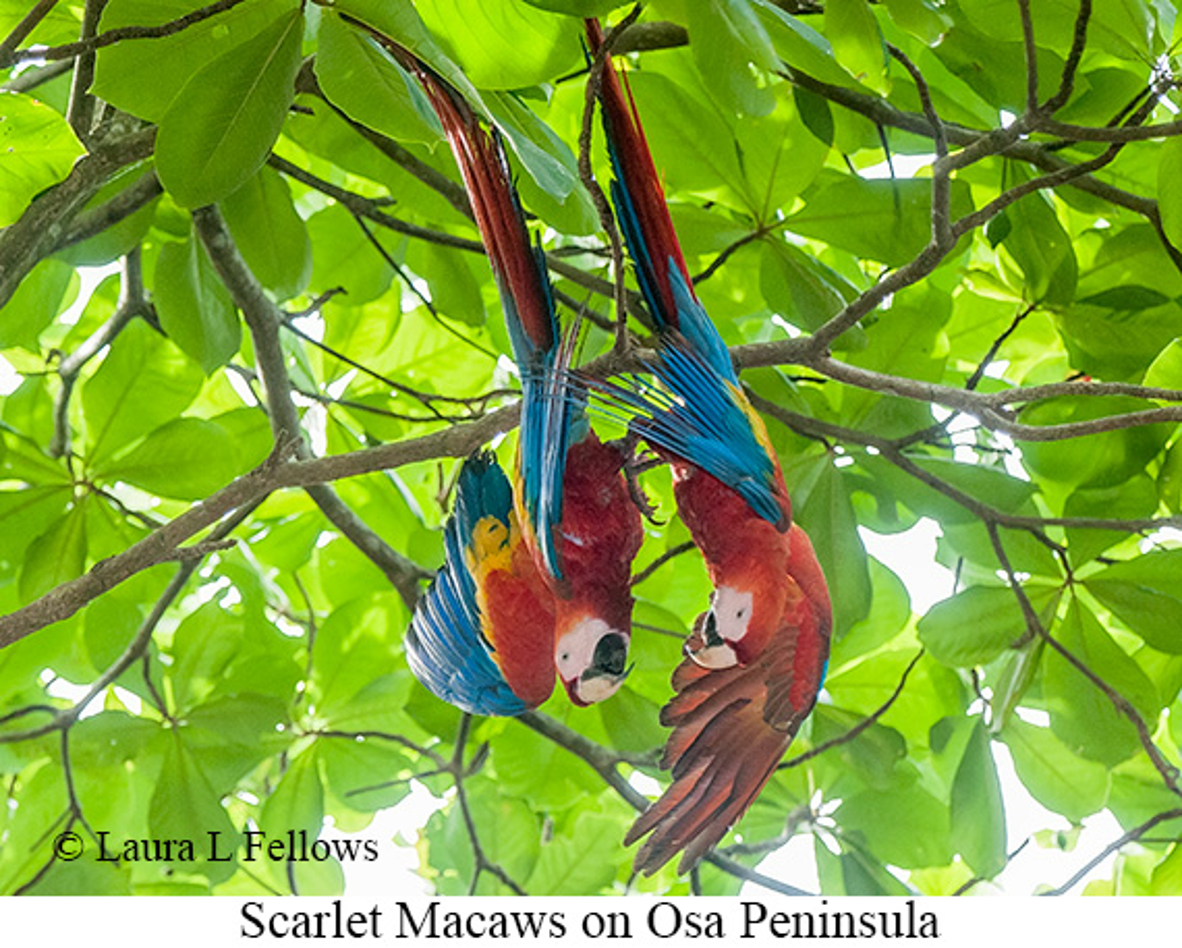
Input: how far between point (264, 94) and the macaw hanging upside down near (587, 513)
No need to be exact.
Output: 0.7 meters
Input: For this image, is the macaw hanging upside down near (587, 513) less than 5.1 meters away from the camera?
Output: yes
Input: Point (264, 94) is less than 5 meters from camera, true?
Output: yes
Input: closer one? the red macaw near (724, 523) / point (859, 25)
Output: the red macaw near (724, 523)
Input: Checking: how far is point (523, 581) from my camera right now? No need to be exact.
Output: 2.3 meters
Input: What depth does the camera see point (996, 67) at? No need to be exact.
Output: 3.1 meters
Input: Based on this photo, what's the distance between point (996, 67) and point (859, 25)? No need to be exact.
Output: 0.6 meters
